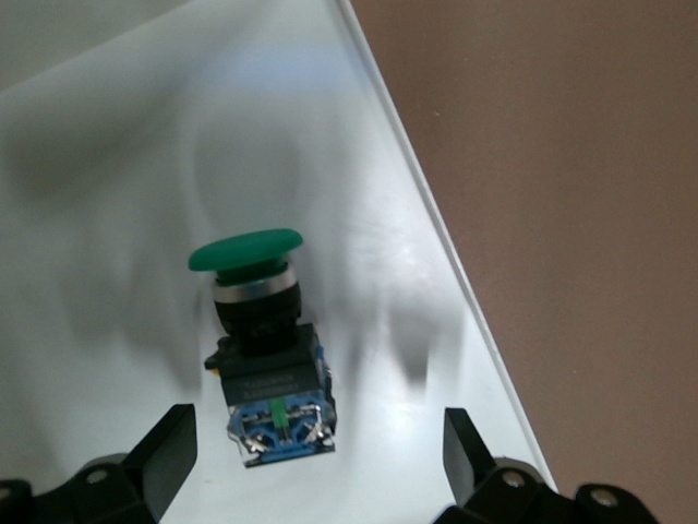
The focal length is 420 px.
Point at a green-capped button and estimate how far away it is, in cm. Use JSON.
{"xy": [245, 257], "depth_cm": 13.7}
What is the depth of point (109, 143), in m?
0.160
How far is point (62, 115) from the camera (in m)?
0.158
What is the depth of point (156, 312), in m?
0.171
